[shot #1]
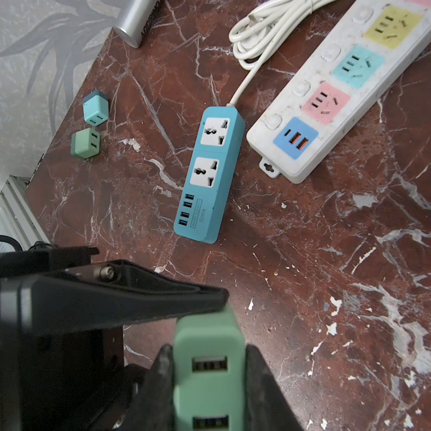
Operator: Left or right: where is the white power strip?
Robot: right
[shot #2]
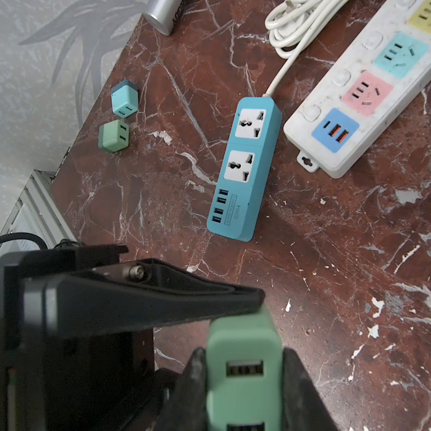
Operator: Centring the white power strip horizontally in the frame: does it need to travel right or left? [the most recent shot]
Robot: left
